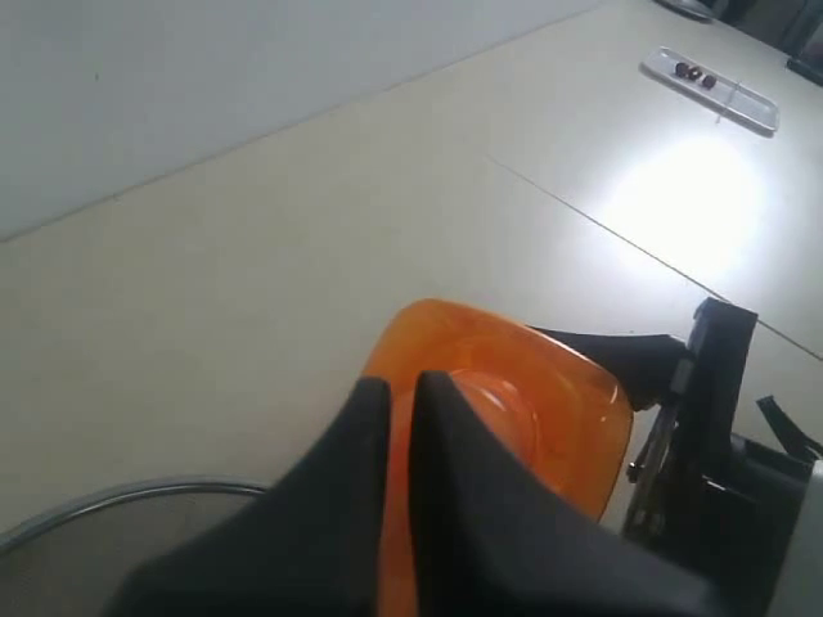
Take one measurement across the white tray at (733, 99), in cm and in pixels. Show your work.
True size ≈ 22.7 cm
Edges: (652, 53), (777, 125)
Apparent size = √((777 − 652)² + (125 − 53)²) = 144 px
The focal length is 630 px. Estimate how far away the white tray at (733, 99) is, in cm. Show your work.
Distance from the camera = focal length × true size / apparent size = 630 × 22.7 / 144 = 99.3 cm
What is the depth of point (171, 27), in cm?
40.1
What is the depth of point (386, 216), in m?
0.528
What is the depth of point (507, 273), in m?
0.521
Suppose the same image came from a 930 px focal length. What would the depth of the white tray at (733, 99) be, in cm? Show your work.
Distance from the camera = focal length × true size / apparent size = 930 × 22.7 / 144 = 146.6 cm
